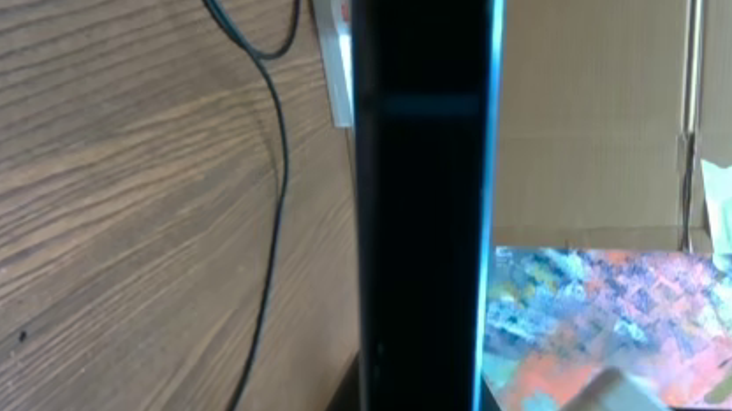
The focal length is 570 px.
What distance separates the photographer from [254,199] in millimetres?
490

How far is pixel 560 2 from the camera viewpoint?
855mm

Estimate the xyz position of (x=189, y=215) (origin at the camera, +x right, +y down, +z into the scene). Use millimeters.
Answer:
(-122, 6, 414)

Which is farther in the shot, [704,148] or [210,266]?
[704,148]

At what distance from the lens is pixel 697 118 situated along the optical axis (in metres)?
0.86

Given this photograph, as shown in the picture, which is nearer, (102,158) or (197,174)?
(102,158)

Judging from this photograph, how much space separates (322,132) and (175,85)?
228 millimetres

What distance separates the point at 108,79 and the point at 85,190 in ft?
0.22

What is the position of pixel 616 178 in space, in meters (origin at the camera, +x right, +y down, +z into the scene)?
(0.430, -0.046, 0.941)

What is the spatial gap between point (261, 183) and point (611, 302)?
82.1cm

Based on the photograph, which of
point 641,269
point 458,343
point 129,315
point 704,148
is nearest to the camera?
point 458,343

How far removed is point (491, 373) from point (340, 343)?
0.67 m

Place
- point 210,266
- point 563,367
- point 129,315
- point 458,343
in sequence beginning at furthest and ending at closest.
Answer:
point 563,367
point 210,266
point 129,315
point 458,343

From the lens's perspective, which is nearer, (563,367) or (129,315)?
(129,315)

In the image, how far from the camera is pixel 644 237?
3.191ft

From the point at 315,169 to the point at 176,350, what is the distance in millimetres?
246

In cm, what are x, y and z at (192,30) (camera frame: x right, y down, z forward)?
(-12.2, -12.5, 41.3)

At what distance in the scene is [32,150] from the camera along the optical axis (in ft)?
0.99

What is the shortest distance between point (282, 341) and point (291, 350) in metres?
0.02

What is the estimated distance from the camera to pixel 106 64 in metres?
0.34

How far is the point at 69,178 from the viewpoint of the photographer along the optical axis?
32.4cm

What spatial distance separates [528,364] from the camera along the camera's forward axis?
1.19 m

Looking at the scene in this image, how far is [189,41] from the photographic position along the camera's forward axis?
1.344 feet
